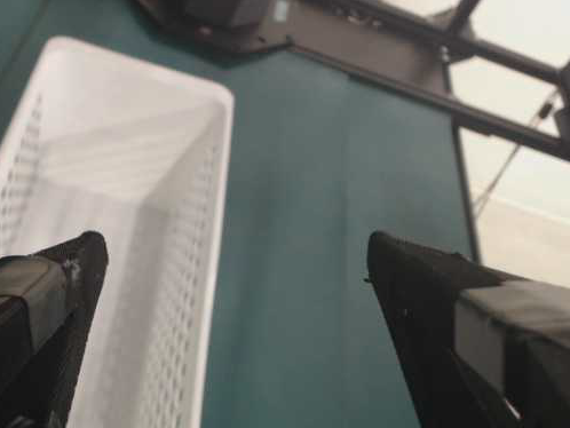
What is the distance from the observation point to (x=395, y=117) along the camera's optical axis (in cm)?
76.1

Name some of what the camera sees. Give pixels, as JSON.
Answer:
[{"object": "basket", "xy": [109, 230]}]

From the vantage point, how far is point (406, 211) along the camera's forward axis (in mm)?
673

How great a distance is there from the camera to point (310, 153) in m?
0.672

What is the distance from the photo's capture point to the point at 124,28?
65.8cm

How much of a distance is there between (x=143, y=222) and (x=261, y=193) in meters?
0.107

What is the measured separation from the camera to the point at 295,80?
2.403ft

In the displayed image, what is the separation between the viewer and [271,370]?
50.4 centimetres

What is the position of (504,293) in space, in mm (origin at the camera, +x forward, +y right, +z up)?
(109, 32, -12)

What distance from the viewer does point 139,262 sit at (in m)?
0.534

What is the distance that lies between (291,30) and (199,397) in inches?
18.80

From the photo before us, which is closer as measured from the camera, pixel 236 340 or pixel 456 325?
pixel 456 325

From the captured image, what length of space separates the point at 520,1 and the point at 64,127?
3.244ft

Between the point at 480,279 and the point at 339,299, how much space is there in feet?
1.507

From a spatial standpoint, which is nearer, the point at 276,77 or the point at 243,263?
the point at 243,263

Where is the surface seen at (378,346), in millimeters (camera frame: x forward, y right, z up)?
(554, 70, -100)

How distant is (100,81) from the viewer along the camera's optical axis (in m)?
0.492

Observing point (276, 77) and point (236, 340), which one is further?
point (276, 77)
